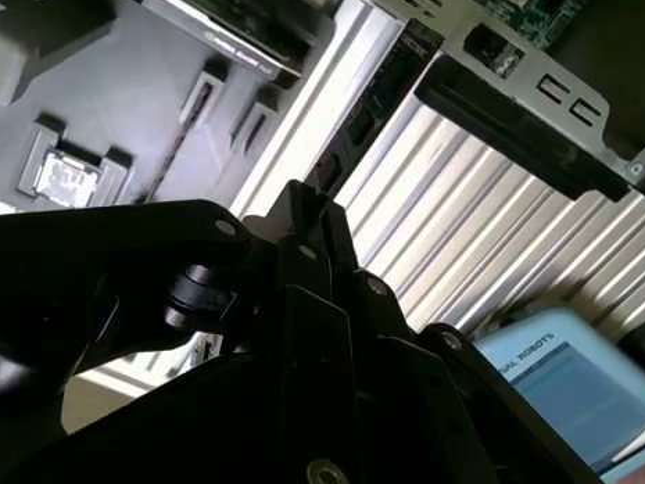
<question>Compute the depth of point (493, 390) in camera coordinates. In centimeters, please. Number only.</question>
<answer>10.6</answer>
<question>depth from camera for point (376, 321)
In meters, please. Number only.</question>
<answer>0.109</answer>
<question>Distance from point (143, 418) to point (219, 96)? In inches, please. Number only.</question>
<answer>11.7</answer>
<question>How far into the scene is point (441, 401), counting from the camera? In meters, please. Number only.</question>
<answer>0.087</answer>
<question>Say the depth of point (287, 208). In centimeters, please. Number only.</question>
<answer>14.0</answer>
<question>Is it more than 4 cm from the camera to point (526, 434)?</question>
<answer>yep</answer>
